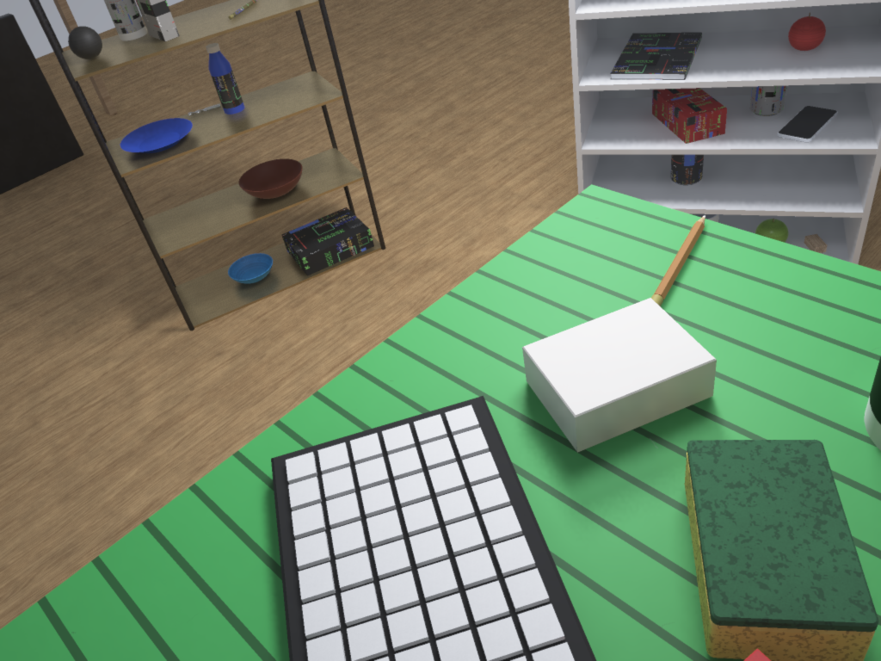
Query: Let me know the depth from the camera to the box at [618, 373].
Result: approx. 16.7 in
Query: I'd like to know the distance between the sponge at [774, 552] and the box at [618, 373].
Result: approx. 5.2 in
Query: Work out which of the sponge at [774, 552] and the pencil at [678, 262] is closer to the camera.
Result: the sponge
